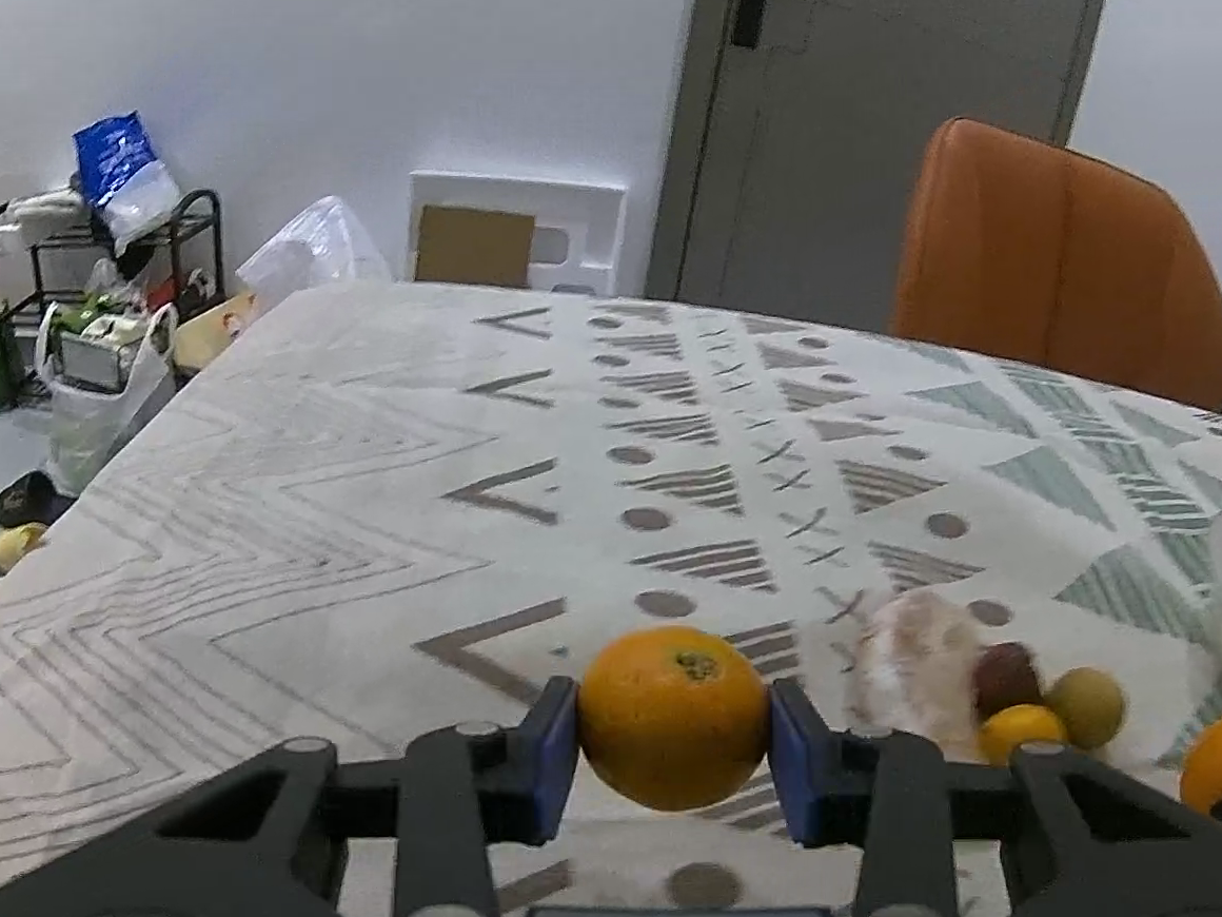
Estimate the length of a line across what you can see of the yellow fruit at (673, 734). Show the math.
True span ≈ 3.3 cm
Opposite edges: (673, 626), (673, 811)
Span in the image = 811 - 626 = 185 px
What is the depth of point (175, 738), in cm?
17.2
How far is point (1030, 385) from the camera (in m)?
0.483
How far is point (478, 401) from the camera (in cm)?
34.3
